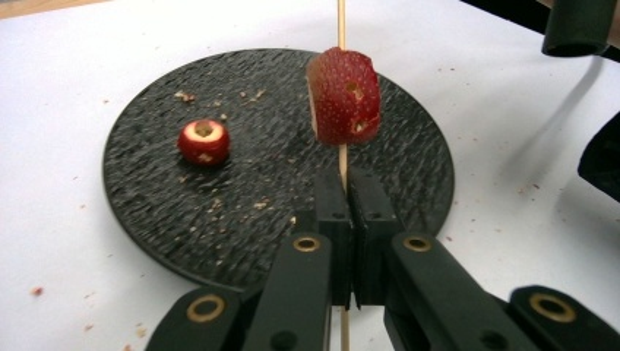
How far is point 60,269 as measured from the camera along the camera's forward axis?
0.503ft

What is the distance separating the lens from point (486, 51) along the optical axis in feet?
1.178

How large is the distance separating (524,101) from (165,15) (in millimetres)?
372

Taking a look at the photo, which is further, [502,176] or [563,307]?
[502,176]

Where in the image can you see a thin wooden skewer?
[339, 22]

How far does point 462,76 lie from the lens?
1.037ft

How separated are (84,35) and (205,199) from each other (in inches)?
9.57

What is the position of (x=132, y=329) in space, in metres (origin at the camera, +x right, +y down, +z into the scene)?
(-0.079, 0.068, 0.140)

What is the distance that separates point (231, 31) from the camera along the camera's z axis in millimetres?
328

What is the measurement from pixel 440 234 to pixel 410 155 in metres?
0.054

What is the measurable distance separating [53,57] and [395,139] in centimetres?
29.1

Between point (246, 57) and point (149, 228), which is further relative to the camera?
point (246, 57)

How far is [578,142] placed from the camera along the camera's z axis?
26.4cm

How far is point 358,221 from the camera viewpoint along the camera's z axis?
0.077 metres

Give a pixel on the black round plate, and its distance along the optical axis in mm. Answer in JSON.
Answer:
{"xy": [242, 212], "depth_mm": 172}

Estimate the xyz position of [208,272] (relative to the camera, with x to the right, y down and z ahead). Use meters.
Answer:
(-0.044, 0.042, 0.137)

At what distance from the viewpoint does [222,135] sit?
18.8cm

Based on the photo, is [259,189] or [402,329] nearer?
[402,329]

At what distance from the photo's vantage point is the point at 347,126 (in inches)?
3.12
